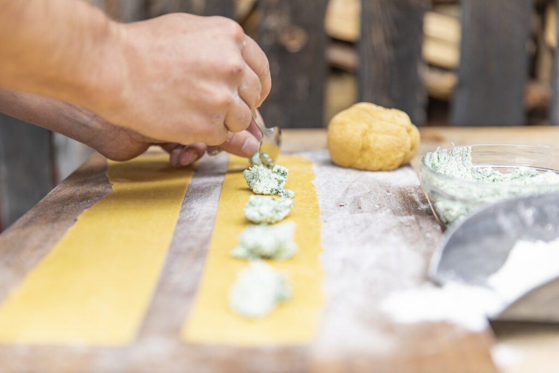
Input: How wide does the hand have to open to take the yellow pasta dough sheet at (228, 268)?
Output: 8.2 centimeters.
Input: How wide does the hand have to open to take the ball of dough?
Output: 9.1 centimeters.
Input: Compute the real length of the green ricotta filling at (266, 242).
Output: 4.4 centimeters.
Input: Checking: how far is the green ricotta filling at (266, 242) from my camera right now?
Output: 57.0 centimeters.
